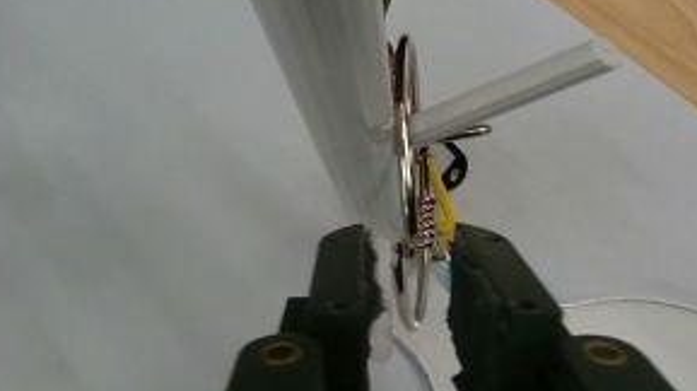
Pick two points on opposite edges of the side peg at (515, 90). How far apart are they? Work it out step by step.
Actual span ≈ 4.2 cm
Edge pixels: (412, 133), (614, 49)
Span in pixels = √((614 − 412)² + (133 − 49)²) = 219 px
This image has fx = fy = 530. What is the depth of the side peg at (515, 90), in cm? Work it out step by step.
Depth = focal length × actual span ÷ span in pixels = 530 × 4.2 ÷ 219 = 10.2 cm
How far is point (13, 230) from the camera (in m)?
0.294
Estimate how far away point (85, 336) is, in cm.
27.1
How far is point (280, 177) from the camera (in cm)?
28.3
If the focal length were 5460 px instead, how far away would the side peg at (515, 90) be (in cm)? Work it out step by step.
Depth = focal length × actual span ÷ span in pixels = 5460 × 4.2 ÷ 219 = 104.7 cm
